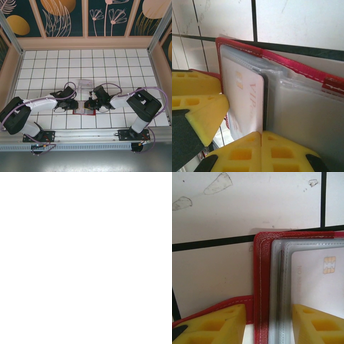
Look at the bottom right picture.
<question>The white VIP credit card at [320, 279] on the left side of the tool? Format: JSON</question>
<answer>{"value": false}</answer>
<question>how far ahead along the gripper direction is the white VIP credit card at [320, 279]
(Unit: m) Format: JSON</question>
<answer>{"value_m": 0.010}</answer>
